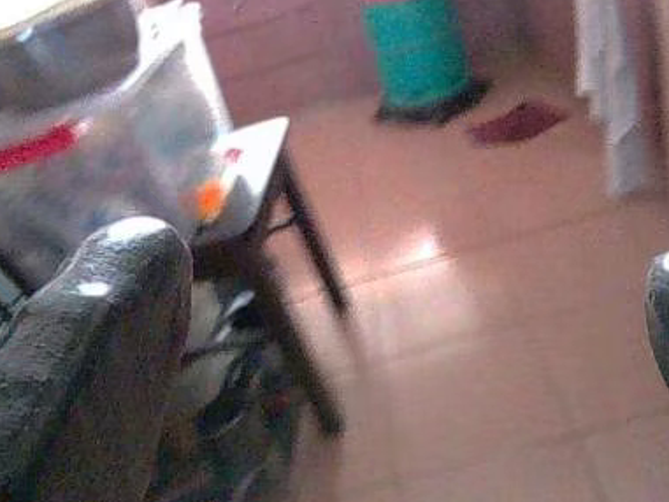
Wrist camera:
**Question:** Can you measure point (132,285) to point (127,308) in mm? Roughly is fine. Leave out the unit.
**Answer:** 5

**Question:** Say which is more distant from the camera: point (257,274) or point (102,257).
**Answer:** point (257,274)

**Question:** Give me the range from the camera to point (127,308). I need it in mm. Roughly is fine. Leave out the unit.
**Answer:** 79

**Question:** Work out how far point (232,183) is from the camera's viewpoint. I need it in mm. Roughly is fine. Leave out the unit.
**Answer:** 1139

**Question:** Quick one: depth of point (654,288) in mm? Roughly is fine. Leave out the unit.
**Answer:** 100

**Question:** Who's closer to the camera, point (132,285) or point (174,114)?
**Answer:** point (132,285)

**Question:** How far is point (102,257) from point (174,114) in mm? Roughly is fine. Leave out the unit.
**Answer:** 1005

